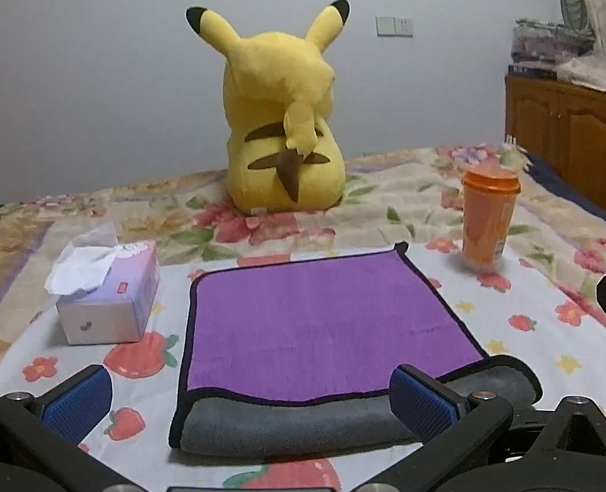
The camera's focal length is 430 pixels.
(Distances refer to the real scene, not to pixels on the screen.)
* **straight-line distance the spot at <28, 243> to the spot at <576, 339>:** 90.5 centimeters.
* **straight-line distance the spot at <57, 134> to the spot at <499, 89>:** 210.2 centimeters.
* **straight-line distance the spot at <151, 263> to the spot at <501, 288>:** 45.8 centimeters.
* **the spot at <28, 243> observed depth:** 71.6 centimeters.
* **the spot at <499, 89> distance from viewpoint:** 191.3 centimeters.
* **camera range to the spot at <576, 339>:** 41.6 centimeters.
